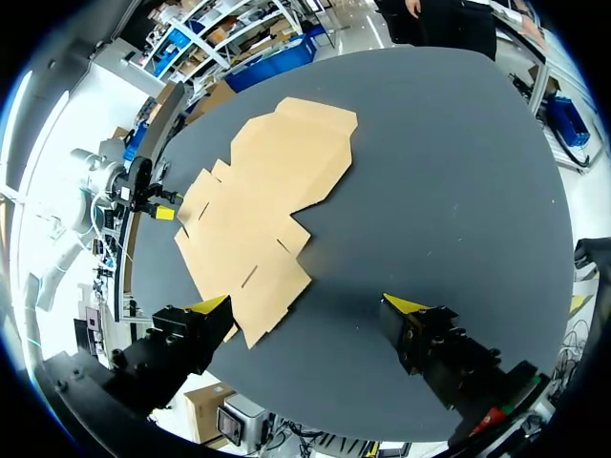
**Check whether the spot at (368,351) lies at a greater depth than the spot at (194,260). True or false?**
False

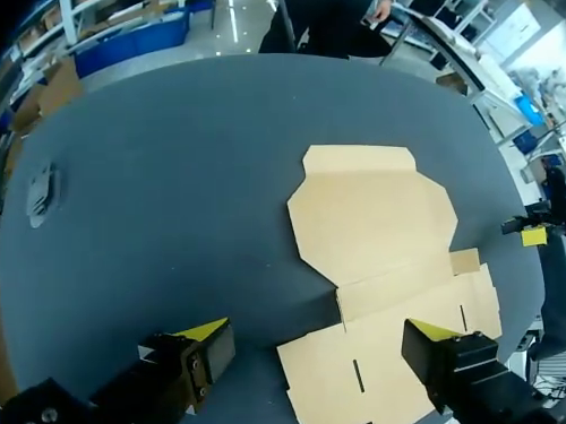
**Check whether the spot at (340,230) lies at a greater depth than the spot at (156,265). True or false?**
True

